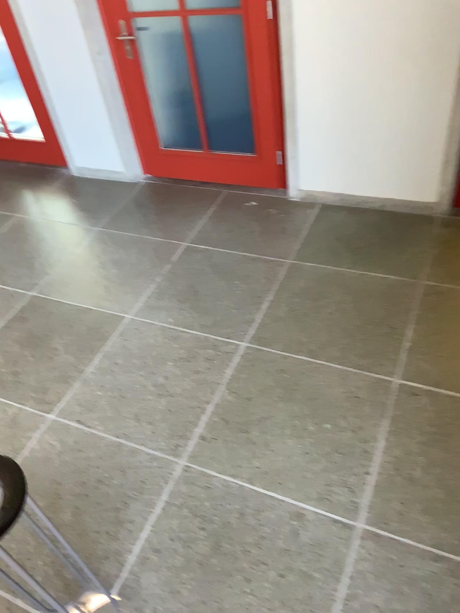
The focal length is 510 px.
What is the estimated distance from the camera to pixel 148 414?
2.29 meters

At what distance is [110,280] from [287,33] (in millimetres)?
1701

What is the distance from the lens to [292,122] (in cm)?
306

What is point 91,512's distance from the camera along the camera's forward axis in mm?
1972

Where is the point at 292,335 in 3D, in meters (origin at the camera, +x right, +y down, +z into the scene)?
(0.31, 0.17, 2.52)

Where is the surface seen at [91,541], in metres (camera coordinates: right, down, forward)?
(-0.51, 0.90, 1.89)

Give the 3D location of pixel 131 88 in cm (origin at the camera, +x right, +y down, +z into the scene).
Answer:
(-65, -142, 341)

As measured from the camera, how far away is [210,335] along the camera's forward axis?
260cm

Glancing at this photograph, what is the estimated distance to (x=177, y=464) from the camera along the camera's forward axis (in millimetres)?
2082

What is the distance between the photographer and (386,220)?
3104mm

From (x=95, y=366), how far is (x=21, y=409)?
15.4 inches

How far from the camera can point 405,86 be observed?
8.79ft

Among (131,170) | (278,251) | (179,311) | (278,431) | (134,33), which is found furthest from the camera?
(131,170)

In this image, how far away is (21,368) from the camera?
2604 mm

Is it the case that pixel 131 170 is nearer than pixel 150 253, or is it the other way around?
pixel 150 253

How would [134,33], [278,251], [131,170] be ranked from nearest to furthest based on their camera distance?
[278,251] → [134,33] → [131,170]

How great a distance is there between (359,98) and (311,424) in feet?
5.94

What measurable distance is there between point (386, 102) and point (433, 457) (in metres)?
1.87

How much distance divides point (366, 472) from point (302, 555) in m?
0.40

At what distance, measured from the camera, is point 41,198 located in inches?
154

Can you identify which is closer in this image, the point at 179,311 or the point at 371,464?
the point at 371,464

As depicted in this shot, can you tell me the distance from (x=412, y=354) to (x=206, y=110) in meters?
2.05

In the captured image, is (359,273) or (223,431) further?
(359,273)
